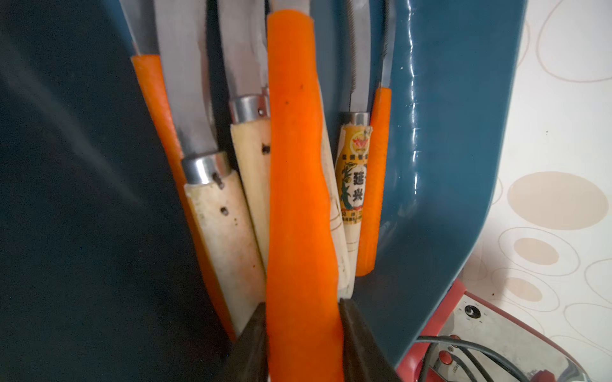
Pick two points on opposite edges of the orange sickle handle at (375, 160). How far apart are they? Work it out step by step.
Physical size ≈ 14.1 cm
Edges: (365, 274), (383, 88)
Apparent size = √((383 − 365)² + (274 − 88)²) = 187 px
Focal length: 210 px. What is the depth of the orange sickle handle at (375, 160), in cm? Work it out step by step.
Distance = focal length × physical size ÷ apparent size = 210 × 14.1 ÷ 187 = 15.8 cm
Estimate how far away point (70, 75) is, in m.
0.071
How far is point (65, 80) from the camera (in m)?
0.070
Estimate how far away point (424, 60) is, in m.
0.167
